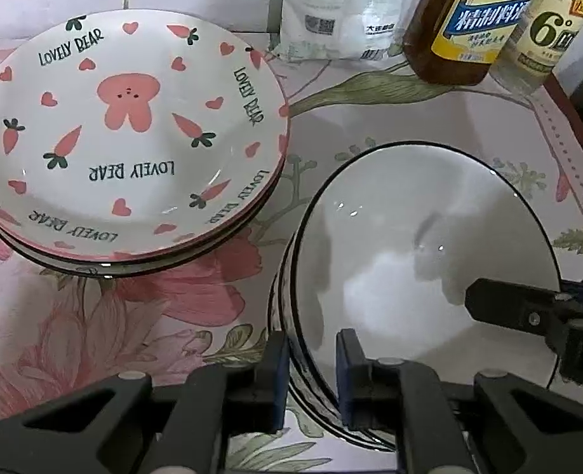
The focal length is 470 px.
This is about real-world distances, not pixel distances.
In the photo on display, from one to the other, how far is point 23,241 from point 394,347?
0.610 feet

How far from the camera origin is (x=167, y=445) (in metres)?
0.069

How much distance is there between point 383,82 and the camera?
0.384 m

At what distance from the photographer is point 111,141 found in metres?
0.277

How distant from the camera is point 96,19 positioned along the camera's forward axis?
0.296 metres

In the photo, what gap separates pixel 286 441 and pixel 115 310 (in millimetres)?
117

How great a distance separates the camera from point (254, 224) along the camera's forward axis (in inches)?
11.60

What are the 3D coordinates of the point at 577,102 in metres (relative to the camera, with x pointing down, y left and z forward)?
(-0.183, -0.388, 0.543)

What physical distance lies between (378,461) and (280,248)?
138 millimetres

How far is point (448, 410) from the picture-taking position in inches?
3.11

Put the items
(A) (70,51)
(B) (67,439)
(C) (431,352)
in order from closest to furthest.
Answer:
(B) (67,439) → (C) (431,352) → (A) (70,51)

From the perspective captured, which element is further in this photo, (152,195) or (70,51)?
(70,51)

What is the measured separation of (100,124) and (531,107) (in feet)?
1.297

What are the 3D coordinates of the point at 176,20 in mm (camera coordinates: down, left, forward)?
(-157, 84, 312)

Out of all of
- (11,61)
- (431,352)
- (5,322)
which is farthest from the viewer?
(11,61)

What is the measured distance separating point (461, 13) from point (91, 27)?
0.286m

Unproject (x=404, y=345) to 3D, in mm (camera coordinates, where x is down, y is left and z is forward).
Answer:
(48, -50, 203)

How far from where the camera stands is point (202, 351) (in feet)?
0.819

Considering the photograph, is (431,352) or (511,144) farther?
(511,144)

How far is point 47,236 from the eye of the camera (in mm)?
218

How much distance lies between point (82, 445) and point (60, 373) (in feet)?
0.622

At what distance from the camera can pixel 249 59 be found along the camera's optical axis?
11.98 inches

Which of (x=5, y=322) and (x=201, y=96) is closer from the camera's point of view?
(x=5, y=322)
